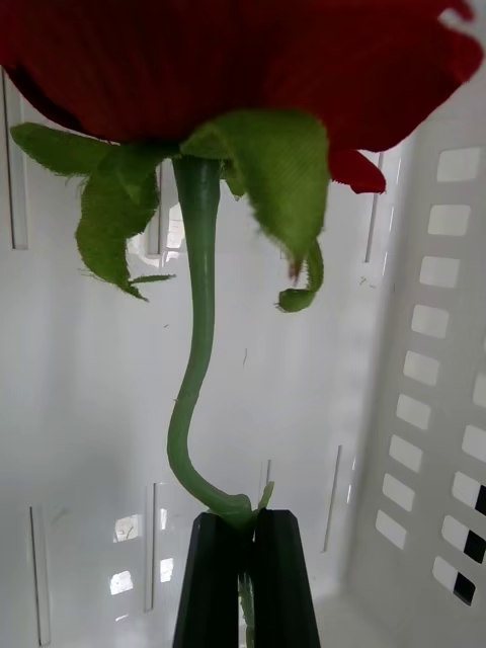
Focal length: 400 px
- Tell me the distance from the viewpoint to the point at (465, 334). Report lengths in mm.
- 186 mm.
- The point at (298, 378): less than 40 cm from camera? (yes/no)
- Yes.
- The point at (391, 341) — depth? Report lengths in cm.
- 21.9 cm.
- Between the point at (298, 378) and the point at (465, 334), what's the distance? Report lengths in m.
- 0.081 m.
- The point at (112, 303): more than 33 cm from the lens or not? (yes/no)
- No.
